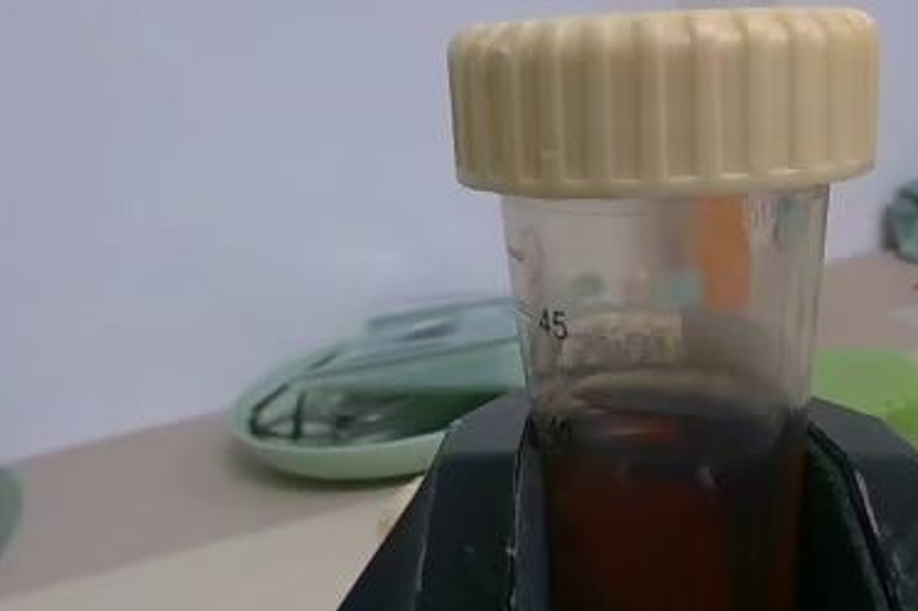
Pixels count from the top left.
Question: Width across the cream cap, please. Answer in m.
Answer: 0.012 m

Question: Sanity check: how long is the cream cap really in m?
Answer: 0.032 m

